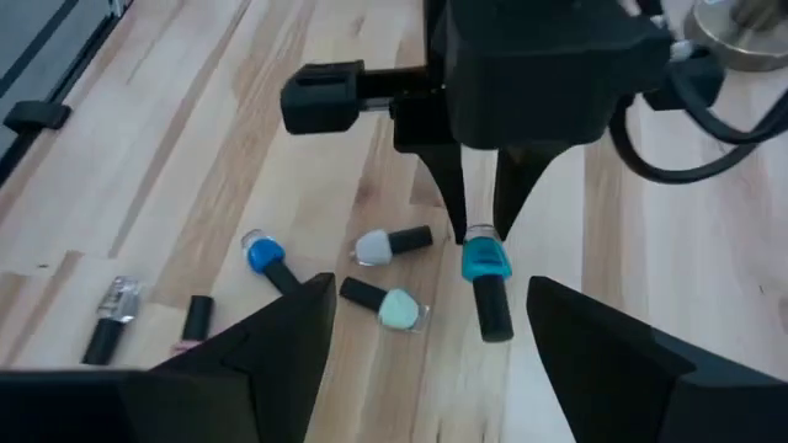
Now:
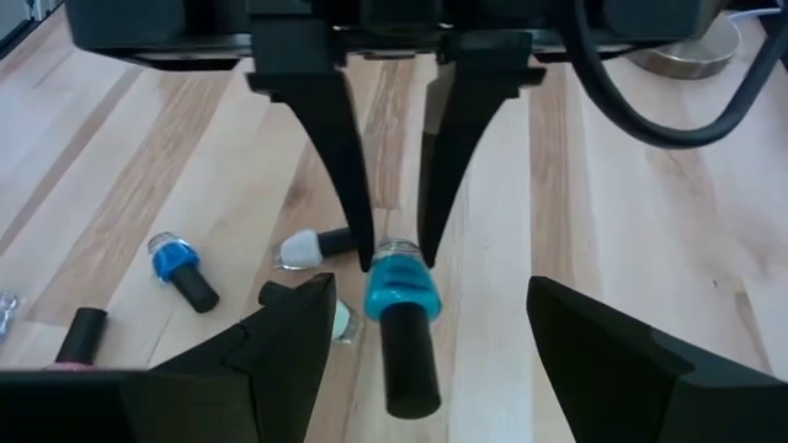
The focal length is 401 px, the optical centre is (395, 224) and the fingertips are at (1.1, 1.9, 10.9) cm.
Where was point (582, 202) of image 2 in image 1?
[634, 204]
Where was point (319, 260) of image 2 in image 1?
[389, 257]
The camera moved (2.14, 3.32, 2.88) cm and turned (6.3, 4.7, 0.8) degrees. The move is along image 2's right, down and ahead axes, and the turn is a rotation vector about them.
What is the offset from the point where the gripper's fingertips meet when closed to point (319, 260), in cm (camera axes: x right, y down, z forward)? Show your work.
Match in image 1: (389, 257)
Lens distortion: small
With the camera's turn undone = (389, 257) rotated by (-6.3, -4.7, -0.8) degrees = (356, 303)
Parallax in y = 303 - 260 = 43 px
Pixels from centre = 303 - 224 = 79 px
Depth = (focal length · move down - pixels from centre · move ahead) / parallax = (401 · 3.32 - 79 · 2.88) / 43 = (1331.32 - 227.52) / 43 = 1103.8 / 43 = 25.7 cm
Right of the camera = (x - centre x) · depth / focal length = (319 - 395) · 25.7 / 401 = -4.9 cm
Down from the camera = (y - centre y) · depth / focal length = (260 - 224) · 25.7 / 401 = 2.3 cm
From the fingertips = (right, down, depth) - fingertips = (-4.9, 2.3, 25.7) - (1.1, 1.9, 10.9) = (-6.0, 0.4, 14.8) cm
Would closing now pinch that exact spot? no
